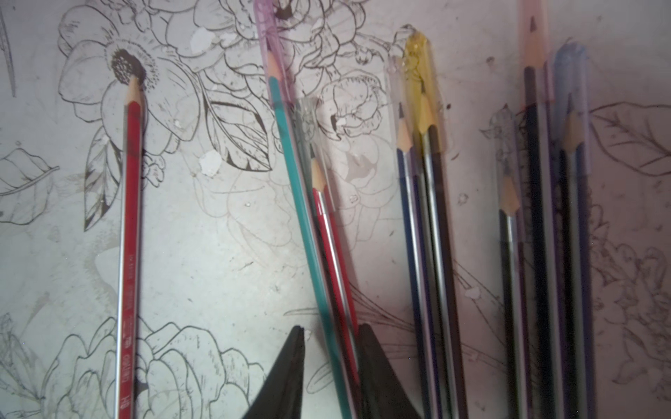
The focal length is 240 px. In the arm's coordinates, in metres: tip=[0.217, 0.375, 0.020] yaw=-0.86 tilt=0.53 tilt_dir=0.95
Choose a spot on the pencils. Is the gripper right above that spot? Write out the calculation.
Pencils: at (417, 225)
Where the gripper would land: (332, 333)
Offset right in the picture ≈ 0.035 m
Offset up in the picture ≈ 0.044 m
Picture right, in the arm's axes = (cos(yaw), sin(yaw)) = (cos(-0.86), sin(-0.86)) = (0.652, -0.758)
Picture up, in the arm's axes = (-sin(yaw), cos(yaw)) = (0.758, 0.652)
Move = offset right × picture right + offset up × picture up = 0.035 × (0.652, -0.758) + 0.044 × (0.758, 0.652) = (0.056, 0.002) m
Goal = tip + move = (0.217, 0.375) + (0.056, 0.002) = (0.273, 0.377) m
Length of the move = √(0.056² + 0.002²) = 0.056 m
Lined up (within 0.02 m)? 0.056 ≥ 0.02, so no
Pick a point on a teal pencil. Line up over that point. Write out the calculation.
Teal pencil: at (301, 203)
Where the gripper would land: (332, 333)
Offset right in the picture ≈ -0.013 m
Offset up in the picture ≈ 0.052 m
Picture right, in the arm's axes = (cos(yaw), sin(yaw)) = (cos(-0.86), sin(-0.86)) = (0.652, -0.758)
Picture up, in the arm's axes = (-sin(yaw), cos(yaw)) = (0.758, 0.652)
Move = offset right × picture right + offset up × picture up = -0.013 × (0.652, -0.758) + 0.052 × (0.758, 0.652) = (0.031, 0.044) m
Goal = tip + move = (0.217, 0.375) + (0.031, 0.044) = (0.248, 0.419) m
Length of the move = √(0.031² + 0.044²) = 0.054 m
Lined up to begin with (within 0.02 m)? 0.054 ≥ 0.02, so no
